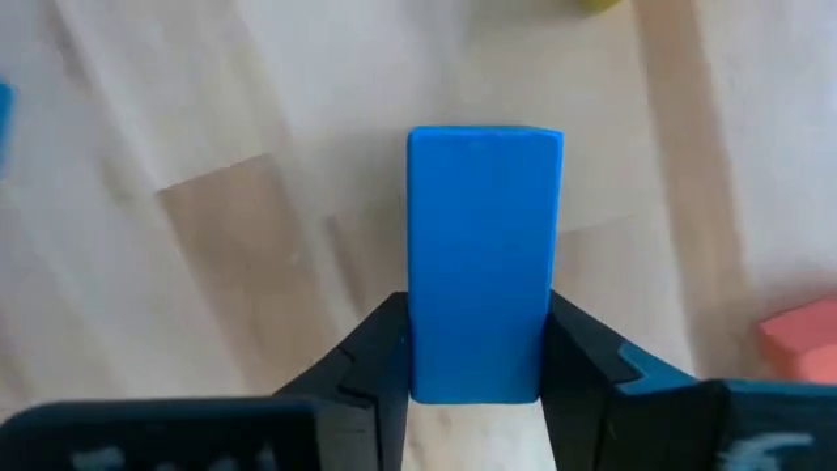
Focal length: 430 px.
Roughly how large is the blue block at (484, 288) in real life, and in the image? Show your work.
Physical size ≈ 5.8 cm
Endpoints: (484, 128), (484, 402)
Apparent size = 402 - 128 = 274 px
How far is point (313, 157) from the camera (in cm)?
11.7
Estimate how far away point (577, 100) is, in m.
0.11
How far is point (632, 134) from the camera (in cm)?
10.9
